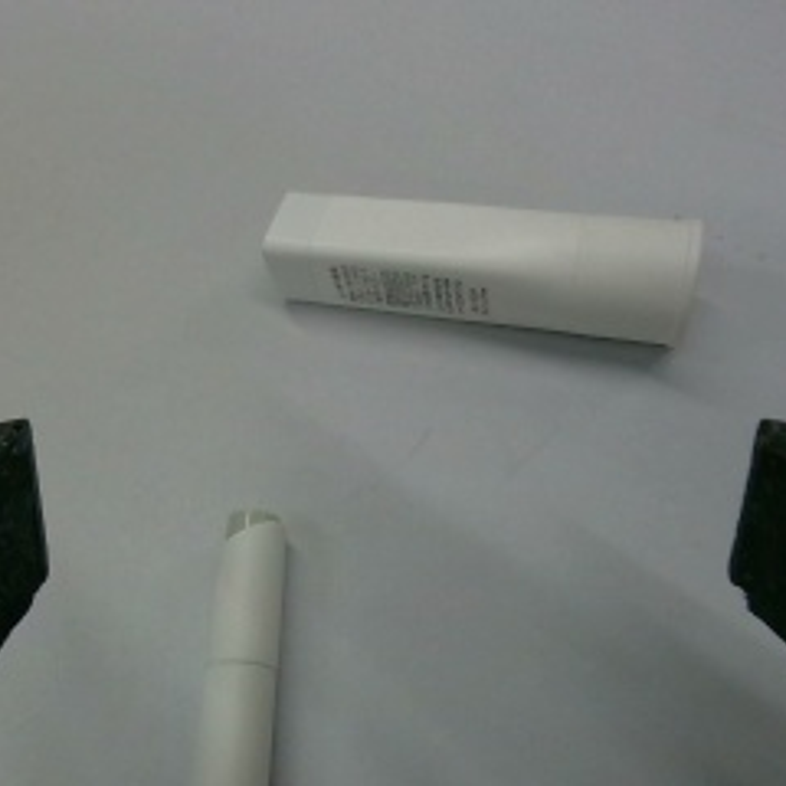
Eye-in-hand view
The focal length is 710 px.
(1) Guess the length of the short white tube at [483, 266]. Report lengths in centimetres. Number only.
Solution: 8.7
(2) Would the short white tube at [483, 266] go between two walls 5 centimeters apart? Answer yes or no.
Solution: Yes.
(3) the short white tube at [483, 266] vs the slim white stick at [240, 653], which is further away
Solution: short white tube
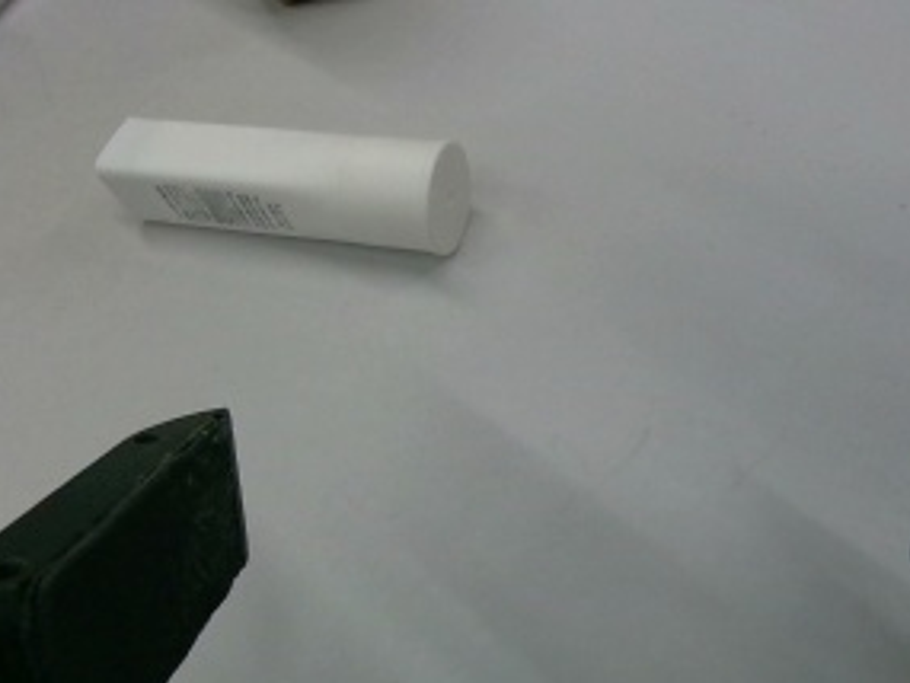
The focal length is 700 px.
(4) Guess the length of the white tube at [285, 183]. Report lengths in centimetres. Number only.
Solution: 9.1
